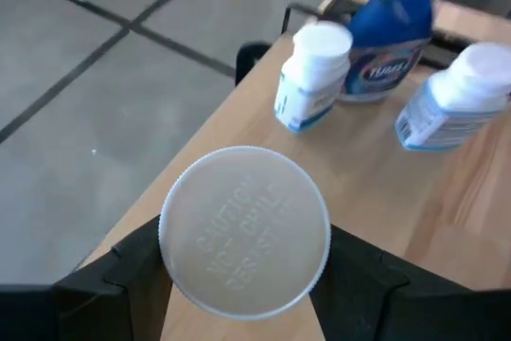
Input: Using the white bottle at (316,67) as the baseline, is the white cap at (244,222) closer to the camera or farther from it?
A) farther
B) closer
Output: B
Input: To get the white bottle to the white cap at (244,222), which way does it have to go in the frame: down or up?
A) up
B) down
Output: B
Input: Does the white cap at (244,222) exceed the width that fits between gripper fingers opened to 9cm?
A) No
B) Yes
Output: A
